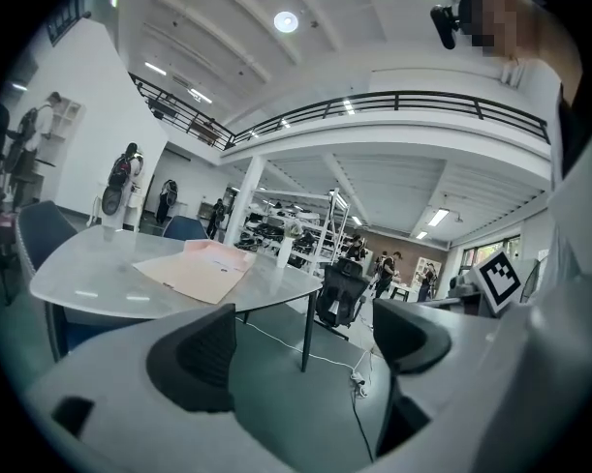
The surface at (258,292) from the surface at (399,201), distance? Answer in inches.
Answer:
161.2 in.
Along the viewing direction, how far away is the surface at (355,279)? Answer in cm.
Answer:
148.3 cm.
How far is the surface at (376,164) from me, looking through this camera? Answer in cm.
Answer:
228.3 cm.
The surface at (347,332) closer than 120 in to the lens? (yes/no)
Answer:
Yes.
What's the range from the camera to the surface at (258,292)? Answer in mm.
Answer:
527 mm.
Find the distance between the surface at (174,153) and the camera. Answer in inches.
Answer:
145.6 in.
